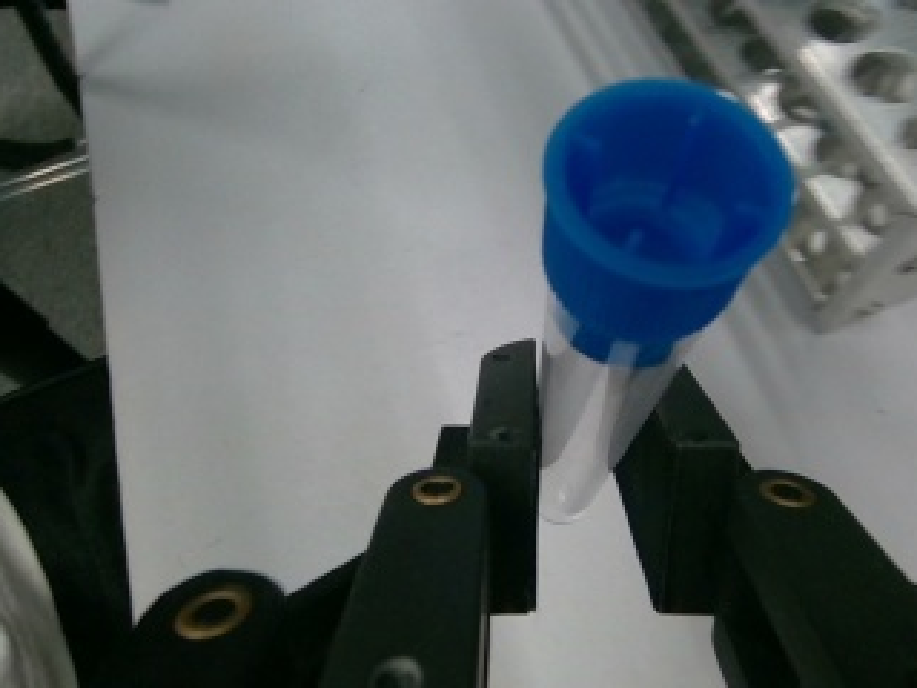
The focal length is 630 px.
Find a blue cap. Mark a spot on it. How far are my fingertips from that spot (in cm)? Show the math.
Where the fingertips would meet: pixel (561, 380), depth ~ 11.2 cm
Blue cap: pixel (671, 190), depth ~ 5.2 cm
Ahead = object depth - fingertip depth = 5.2 - 11.2 = -6.0 cm
Right of the fingertips ~ 0.4 cm
Down from the fingertips ~ -1.9 cm
Total distance = sqrt(ahead**2 + right**2 + down**2) = sqrt((-6.0)**2 + 0.4**2 + (-1.9)**2) = 6.3 cm
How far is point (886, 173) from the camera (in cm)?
15.6
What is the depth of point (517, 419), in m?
0.078
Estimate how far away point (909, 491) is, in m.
0.194
